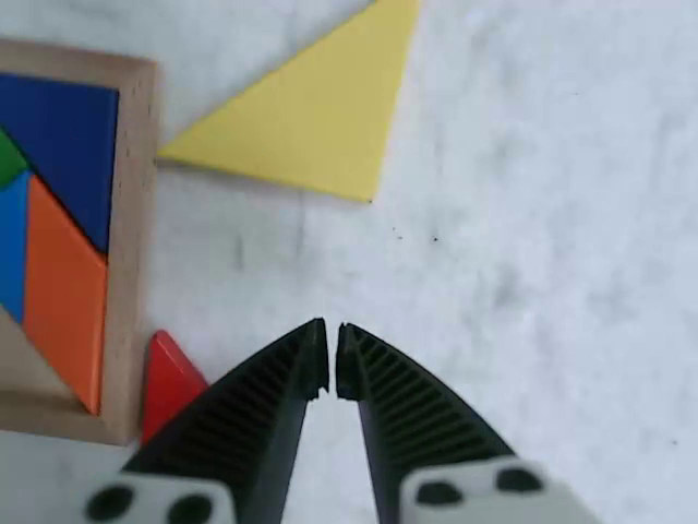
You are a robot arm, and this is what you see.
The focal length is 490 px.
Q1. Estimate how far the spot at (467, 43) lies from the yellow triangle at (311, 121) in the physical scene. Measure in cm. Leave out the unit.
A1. 5.4

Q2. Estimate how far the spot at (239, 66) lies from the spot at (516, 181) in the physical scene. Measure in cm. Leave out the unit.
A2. 9.5

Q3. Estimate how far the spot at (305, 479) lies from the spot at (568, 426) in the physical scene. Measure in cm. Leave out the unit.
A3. 9.1

